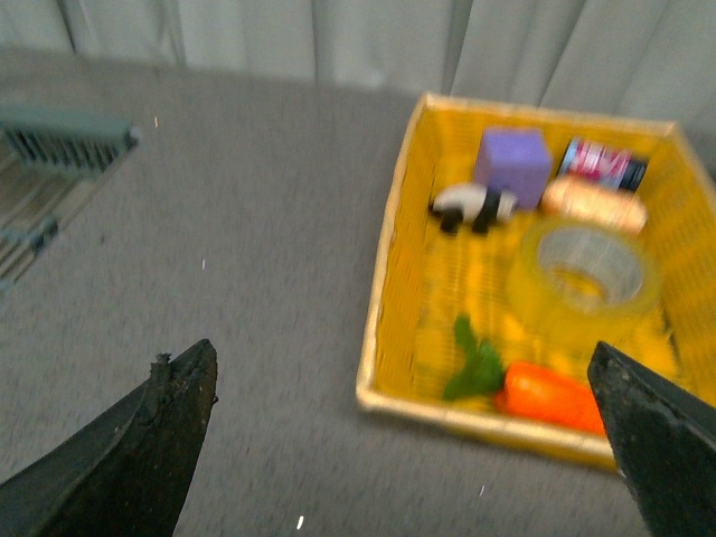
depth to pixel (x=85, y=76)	0.66m
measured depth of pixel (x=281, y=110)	0.61m
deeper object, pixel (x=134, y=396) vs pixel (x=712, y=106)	pixel (x=712, y=106)
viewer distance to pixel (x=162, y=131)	0.57m
